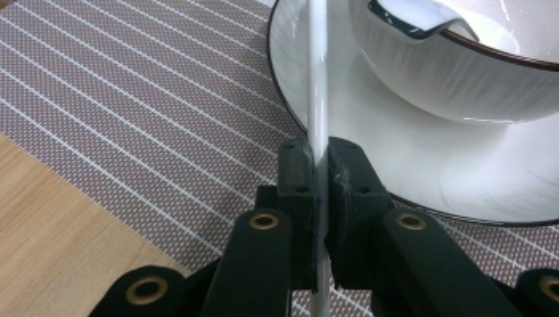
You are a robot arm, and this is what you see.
Input: So how far away from us is the white bowl at pixel (x=507, y=77) in this picture, in cm?
Output: 10.5 cm
Input: So how far away from us is the striped grey placemat at pixel (x=109, y=99) in this picture, in cm?
Output: 17.8 cm
Input: So how far away from us is pixel (x=136, y=279) in this picture, in cm?
Output: 6.0 cm
Input: So how far away from us is the white dark-rimmed plate at pixel (x=443, y=180) in this picture, in cm?
Output: 15.1 cm
Input: So how far away from us is the white spoon at pixel (x=416, y=13) in this picture, in cm?
Output: 8.4 cm
Input: So how far away from us is pixel (x=400, y=242) in this picture, in cm?
Output: 6.6 cm
Input: Along the viewing direction, how far away is pixel (x=483, y=18), in cm?
Output: 16.7 cm
